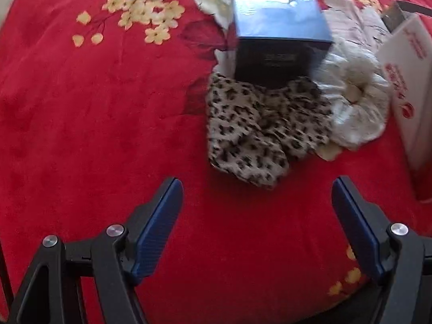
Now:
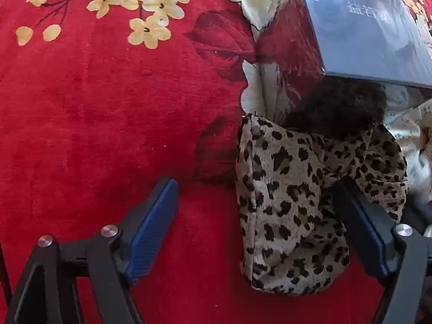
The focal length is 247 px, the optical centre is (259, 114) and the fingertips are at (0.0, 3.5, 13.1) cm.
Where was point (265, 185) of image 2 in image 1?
[220, 105]
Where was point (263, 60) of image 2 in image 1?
[228, 48]
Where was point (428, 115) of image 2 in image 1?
[353, 73]
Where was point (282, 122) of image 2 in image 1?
[235, 77]
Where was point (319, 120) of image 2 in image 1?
[260, 77]
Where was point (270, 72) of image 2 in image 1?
[230, 53]
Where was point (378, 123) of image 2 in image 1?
[303, 76]
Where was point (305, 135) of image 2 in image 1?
[248, 83]
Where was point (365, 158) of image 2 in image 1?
[294, 99]
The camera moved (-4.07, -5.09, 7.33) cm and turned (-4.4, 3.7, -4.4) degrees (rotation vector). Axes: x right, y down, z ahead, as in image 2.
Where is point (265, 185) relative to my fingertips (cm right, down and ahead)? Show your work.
Same point in image 1: (220, 105)
Lens distortion: small
With the camera's turn undone = (220, 105) rotated by (4.4, -3.7, 4.4) degrees = (205, 82)
Disparity in y = 82 − 185 = -103 px
Pixels from centre = 82 − 114 = -32 px
Depth = (focal length × move down − pixels from centre × move ahead) ÷ disparity = (247 × (-5.09) − (-32) × 7.33) ÷ (-103) = (-1257.23 − (-234.56)) ÷ (-103) = -1022.67 ÷ (-103) = 9.9 cm
Right of the camera = (x − centre x) × depth ÷ focal length = (265 − 259) × 9.9 ÷ 247 = 0.2 cm
Down from the camera = (y − centre y) × depth ÷ focal length = (185 − 114) × 9.9 ÷ 247 = 2.8 cm
From the fingertips = (right, down, depth) − fingertips = (0.2, 2.8, 9.9) − (0.0, 3.5, 13.1) = (0.2, -0.7, -3.2) cm
Is that point where the fingertips would close? maybe
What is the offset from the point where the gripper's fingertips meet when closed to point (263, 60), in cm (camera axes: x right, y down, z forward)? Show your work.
Same point in image 1: (228, 48)
Lens distortion: small
With the camera's turn undone = (228, 48) rotated by (4.4, -3.7, 4.4) degrees = (217, 24)
Disparity in x = 217 − 263 = -46 px
Pixels from centre = 217 − 259 = -42 px
Depth = (focal length × move right − pixels from centre × move ahead) ÷ disparity = (247 × (-4.07) − (-42) × 7.33) ÷ (-46) = (-1005.29 − (-307.86)) ÷ (-46) = -697.43 ÷ (-46) = 15.2 cm
Right of the camera = (x − centre x) × depth ÷ focal length = (263 − 259) × 15.2 ÷ 247 = 0.2 cm
Down from the camera = (y − centre y) × depth ÷ focal length = (60 − 114) × 15.2 ÷ 247 = -3.3 cm
From the fingertips = (right, down, depth) − fingertips = (0.2, -3.3, 15.2) − (0.0, 3.5, 13.1) = (0.2, -6.8, 2.1) cm
Is that point where the fingertips would close? no
